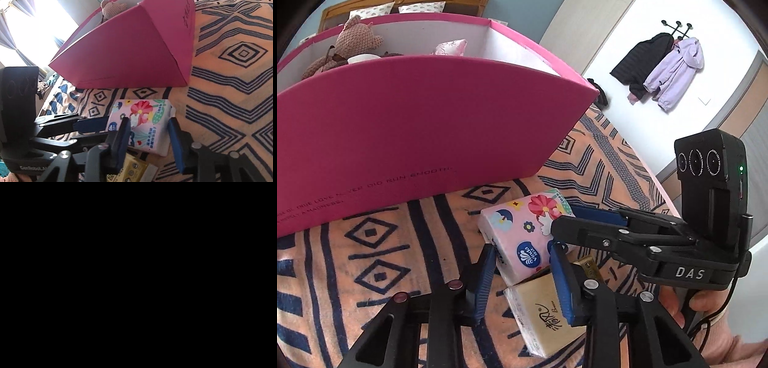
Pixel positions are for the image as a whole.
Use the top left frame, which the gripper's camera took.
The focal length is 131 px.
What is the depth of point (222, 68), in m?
0.137
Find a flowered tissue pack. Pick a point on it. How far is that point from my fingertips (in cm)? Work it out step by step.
Where the fingertips would meet: pixel (149, 124), depth: about 12.9 cm
Flowered tissue pack: pixel (145, 125), depth: about 12.0 cm
Forward = object depth - fingertip depth = 12.0 - 12.9 = -0.9 cm
Right of the fingertips: about -0.4 cm
Down from the fingertips: about -0.2 cm
Total distance = sqrt(forward^2 + right^2 + down^2) = sqrt((-0.9)^2 + (-0.4)^2 + (-0.2)^2) = 1.0 cm
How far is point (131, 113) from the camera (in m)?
0.134
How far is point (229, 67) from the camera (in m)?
0.132
